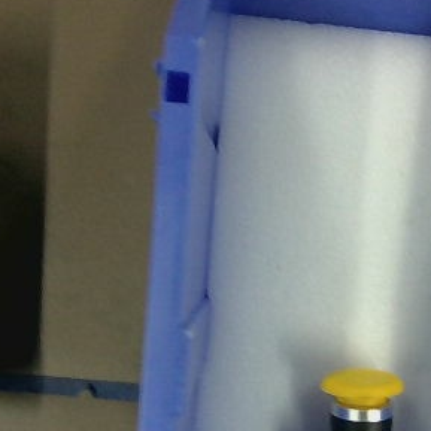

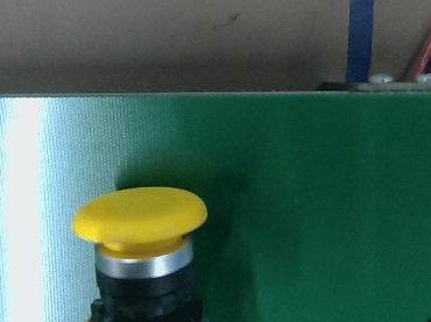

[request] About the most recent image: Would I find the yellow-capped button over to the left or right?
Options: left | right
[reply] left
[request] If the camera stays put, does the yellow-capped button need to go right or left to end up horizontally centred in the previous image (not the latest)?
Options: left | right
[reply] left
